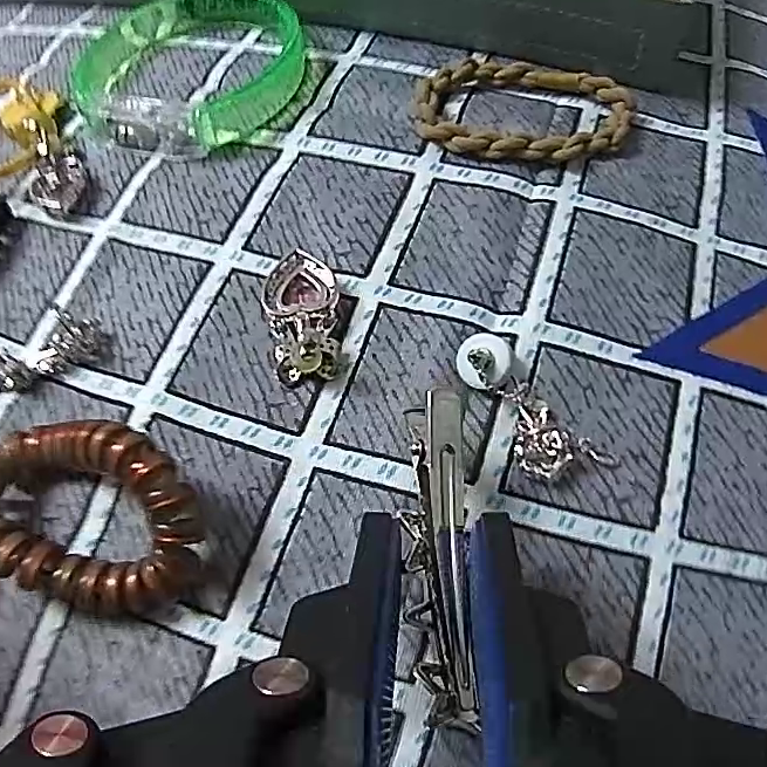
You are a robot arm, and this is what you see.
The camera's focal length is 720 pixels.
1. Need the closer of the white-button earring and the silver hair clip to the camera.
The silver hair clip.
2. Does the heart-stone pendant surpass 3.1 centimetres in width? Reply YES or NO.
NO.
